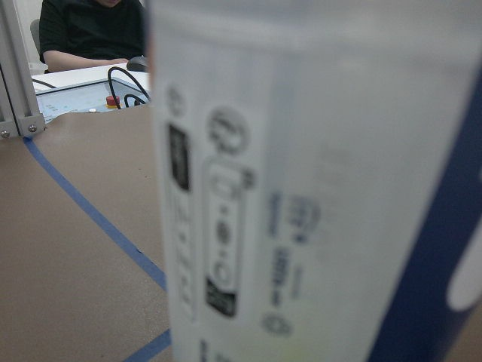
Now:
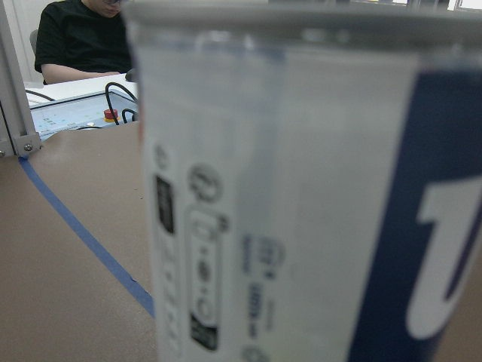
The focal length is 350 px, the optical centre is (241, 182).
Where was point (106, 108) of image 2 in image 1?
[108, 94]
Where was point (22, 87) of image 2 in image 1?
[27, 68]
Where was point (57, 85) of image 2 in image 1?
[59, 74]
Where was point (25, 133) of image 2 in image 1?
[30, 114]
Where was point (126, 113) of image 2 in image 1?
[129, 98]
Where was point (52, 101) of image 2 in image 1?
[54, 88]
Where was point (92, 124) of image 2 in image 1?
[94, 110]
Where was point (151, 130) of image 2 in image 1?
[163, 73]
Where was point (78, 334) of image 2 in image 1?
[86, 300]
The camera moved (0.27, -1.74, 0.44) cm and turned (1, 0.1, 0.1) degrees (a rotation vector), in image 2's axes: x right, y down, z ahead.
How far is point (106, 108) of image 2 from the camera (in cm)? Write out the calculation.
Same point in image 1: (108, 94)
Lens distortion: small
Corrected for the turn = (108, 94) rotated by (-1, -0.1, -0.1) degrees = (108, 101)
Parallax in y = 101 - 108 = -7 px, too small to triangulate
Depth by eye ~ 85.3 cm
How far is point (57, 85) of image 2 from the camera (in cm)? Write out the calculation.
Same point in image 1: (59, 74)
Lens distortion: small
Corrected for the turn = (59, 74) rotated by (-1, -0.1, -0.1) degrees = (59, 81)
Parallax in y = 81 - 85 = -4 px, too small to triangulate
Depth by eye ~ 104.4 cm
